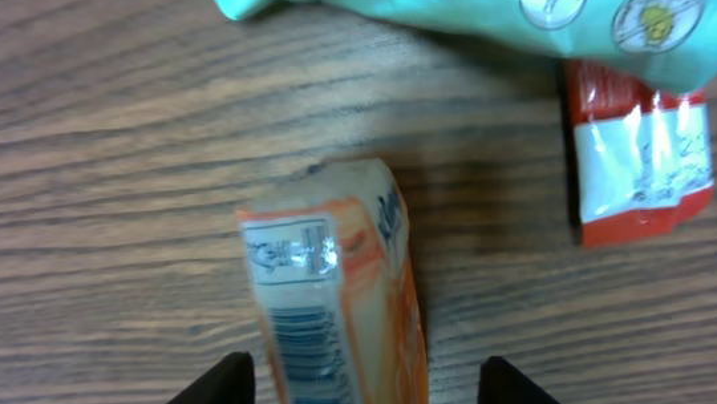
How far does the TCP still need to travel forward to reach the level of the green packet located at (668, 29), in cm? about 0.9 cm
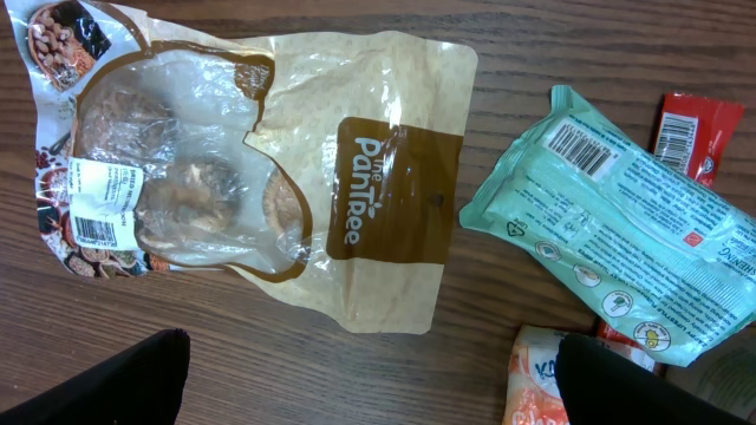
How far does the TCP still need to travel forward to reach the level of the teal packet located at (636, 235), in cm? about 7.6 cm
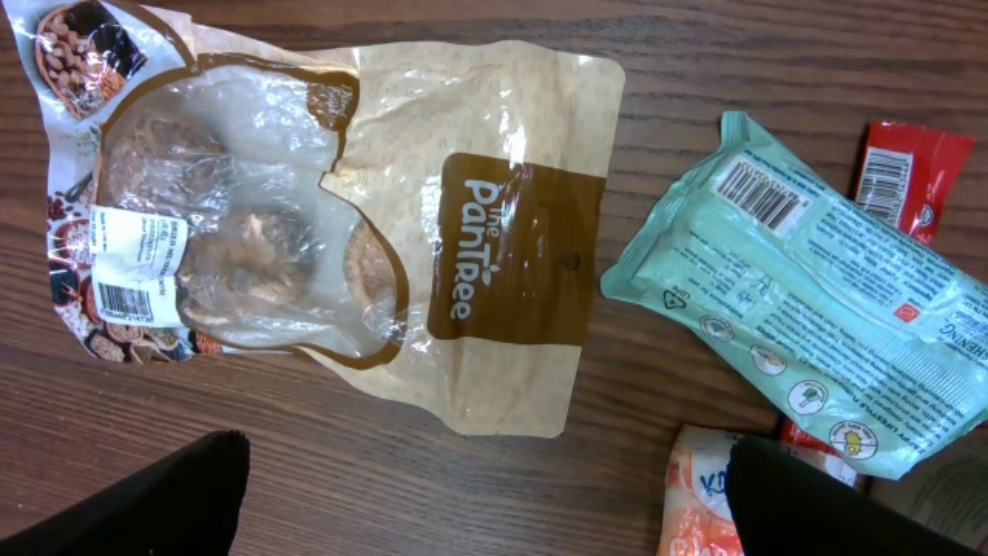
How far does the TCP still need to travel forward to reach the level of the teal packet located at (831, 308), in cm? about 7.6 cm
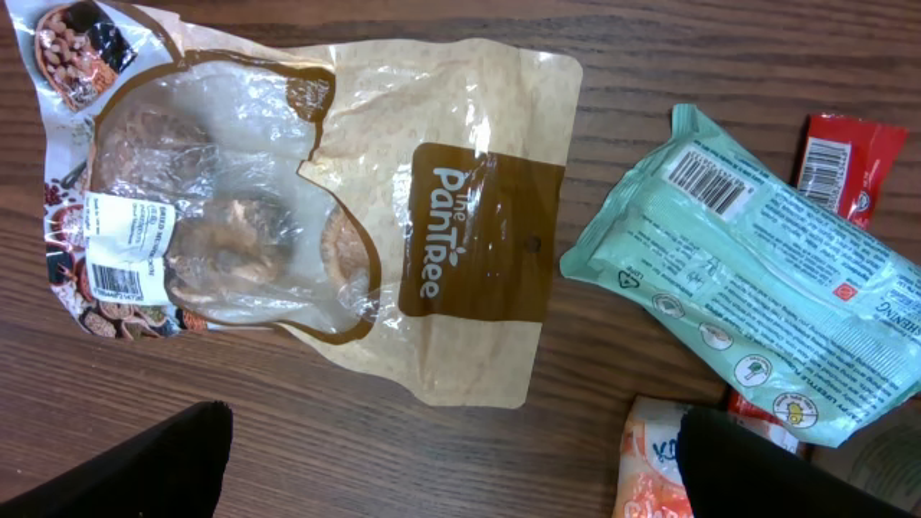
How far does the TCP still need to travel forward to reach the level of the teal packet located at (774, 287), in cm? about 7.6 cm
